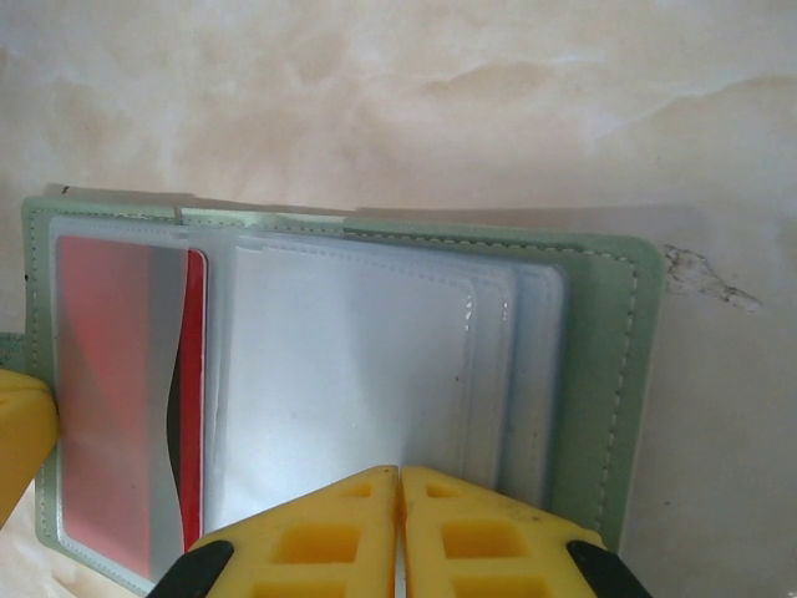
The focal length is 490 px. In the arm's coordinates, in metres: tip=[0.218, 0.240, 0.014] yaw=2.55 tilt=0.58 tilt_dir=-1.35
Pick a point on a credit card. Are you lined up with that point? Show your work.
Credit card: pixel (106, 374)
Going straight down, the gripper lands at: (414, 477)
Error right in the image ≈ -0.085 m
Error up in the image ≈ 0.015 m
Image right, in the arm's axes = (cos(yaw), sin(yaw)) = (cos(2.55), sin(2.55)) = (-0.830, 0.558)
Image up, in the arm's axes = (-sin(yaw), cos(yaw)) = (-0.558, -0.830)
Move = error right × image right + error up × image up = -0.085 × (-0.830, 0.558) + 0.015 × (-0.558, -0.830) = (0.062, -0.060) m
Goal = tip + move = (0.218, 0.240) + (0.062, -0.060) = (0.280, 0.180) m
Length of the move = √(0.062² + (-0.060)²) = 0.086 m
Lined up (within 0.02 m)? 0.086 ≥ 0.02, so no
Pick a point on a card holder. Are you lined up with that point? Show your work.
Card holder: pixel (607, 374)
Going straight down, the gripper lands at: (414, 477)
Error right in the image ≈ 0.036 m
Error up in the image ≈ 0.024 m
Image right, in the arm's axes = (cos(yaw), sin(yaw)) = (cos(2.55), sin(2.55)) = (-0.830, 0.558)
Image up, in the arm's axes = (-sin(yaw), cos(yaw)) = (-0.558, -0.830)
Move = error right × image right + error up × image up = 0.036 × (-0.830, 0.558) + 0.024 × (-0.558, -0.830) = (-0.043, 0.000) m
Goal = tip + move = (0.218, 0.240) + (-0.043, 0.000) = (0.175, 0.240) m
Length of the move = √((-0.043)² + 0.000²) = 0.043 m
Lined up (within 0.02 m)? 0.043 ≥ 0.02, so no
